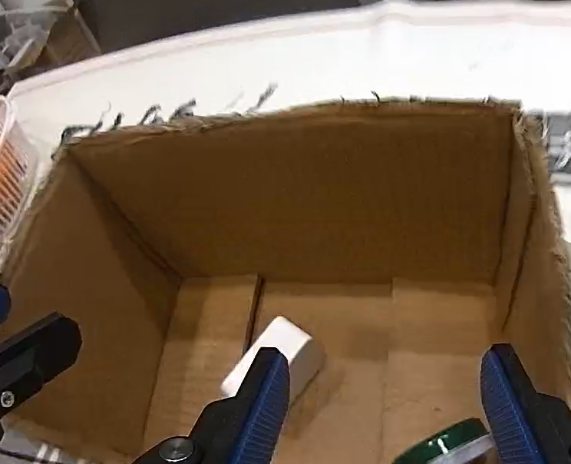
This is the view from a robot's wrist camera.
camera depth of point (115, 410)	0.265 meters
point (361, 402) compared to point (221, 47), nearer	point (361, 402)
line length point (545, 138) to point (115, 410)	0.357 meters
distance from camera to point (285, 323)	0.252 meters
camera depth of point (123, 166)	0.236 meters
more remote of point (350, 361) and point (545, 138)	point (545, 138)
